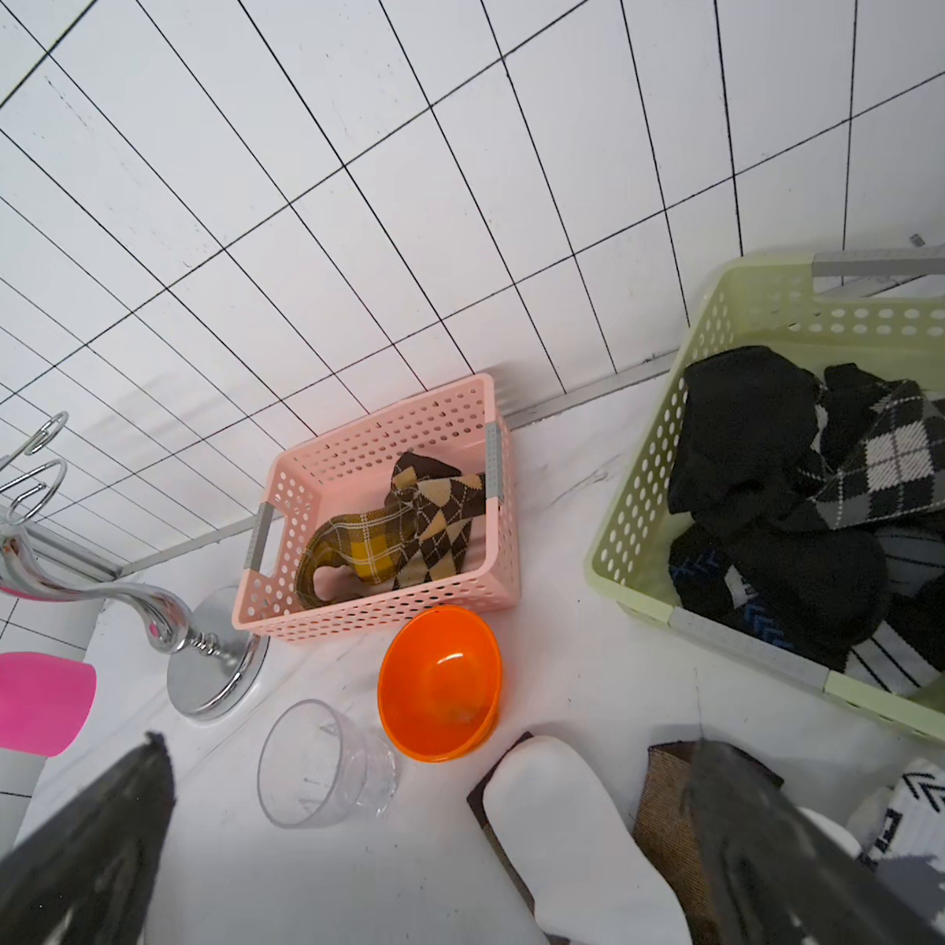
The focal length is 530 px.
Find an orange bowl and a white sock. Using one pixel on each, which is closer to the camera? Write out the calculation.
Orange bowl: pixel (443, 664), depth ~ 45.9 cm
White sock: pixel (605, 900), depth ~ 29.3 cm
Depths: 29.3 < 45.9
Closer: white sock
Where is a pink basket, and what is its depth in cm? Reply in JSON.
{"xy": [327, 477], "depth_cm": 67.0}
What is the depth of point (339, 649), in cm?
56.2
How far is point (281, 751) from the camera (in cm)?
43.2
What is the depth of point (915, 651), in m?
0.30
